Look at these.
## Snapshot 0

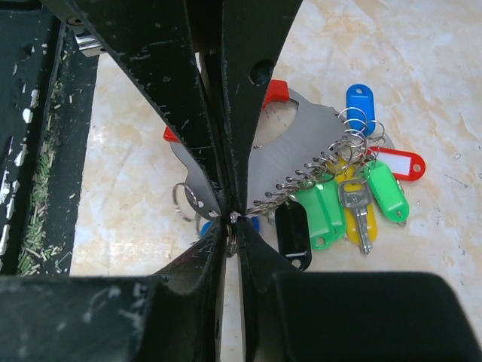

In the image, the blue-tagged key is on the right.
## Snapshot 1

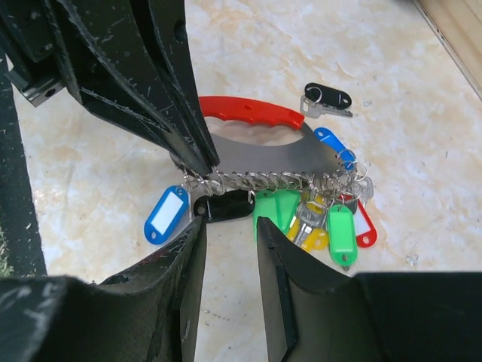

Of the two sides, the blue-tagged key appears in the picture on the left.
